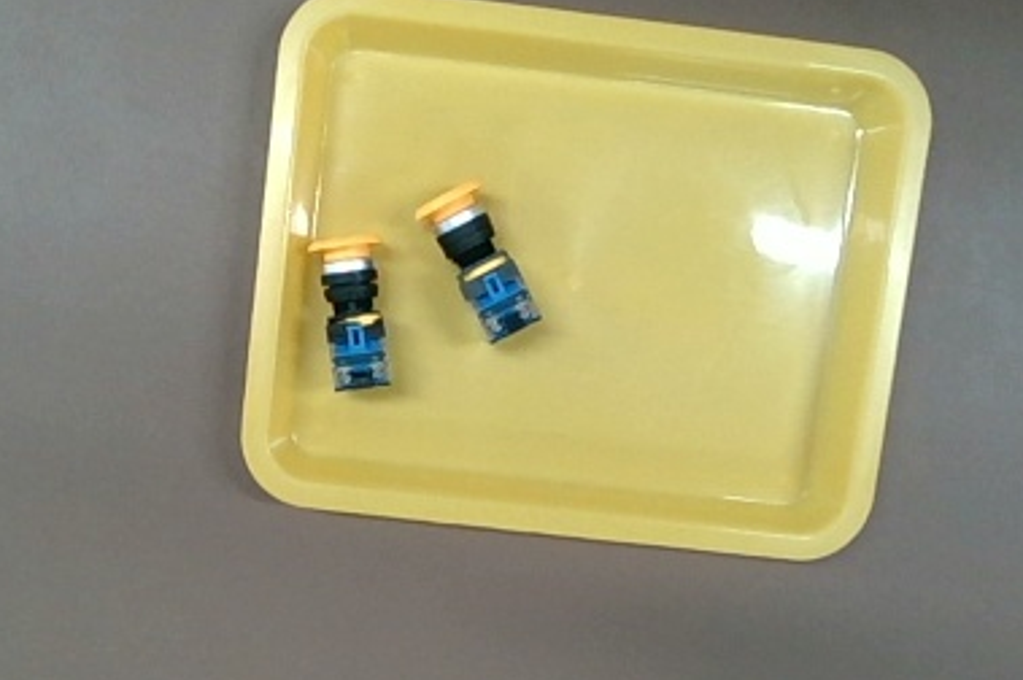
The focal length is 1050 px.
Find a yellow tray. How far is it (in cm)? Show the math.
Location: (703, 192)
Opposite edges: (261, 238), (899, 312)
Size in the image = sqrt((899 - 261)^2 + (312 - 238)^2) = 642 px
True size ≈ 33.3 cm
Distance = focal length * true size / size in the image = 1050 * 33.3 / 642 = 54.5 cm
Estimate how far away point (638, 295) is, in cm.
56.0
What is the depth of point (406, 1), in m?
0.522
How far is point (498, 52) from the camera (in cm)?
53.8
